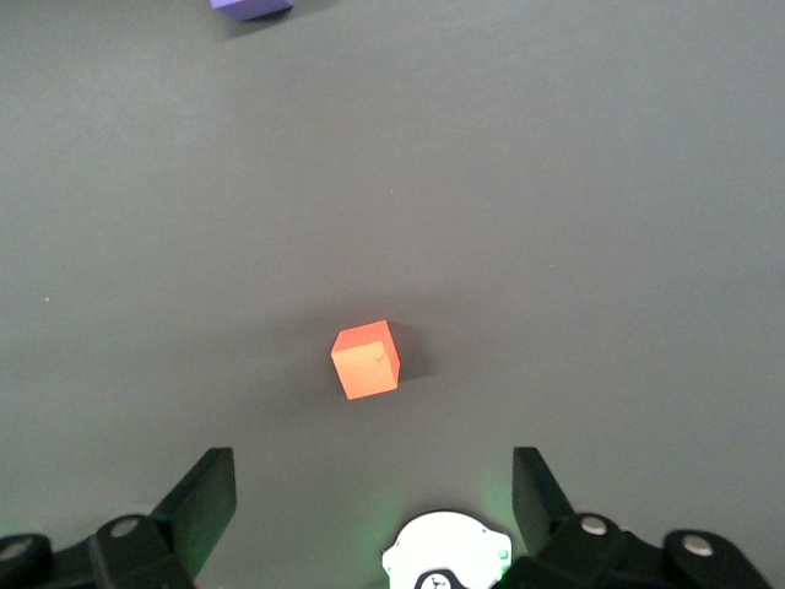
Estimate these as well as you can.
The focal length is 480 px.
How far do the arm's fingertips sit from the orange block at (363,355) in cm? Digits only.
37.0

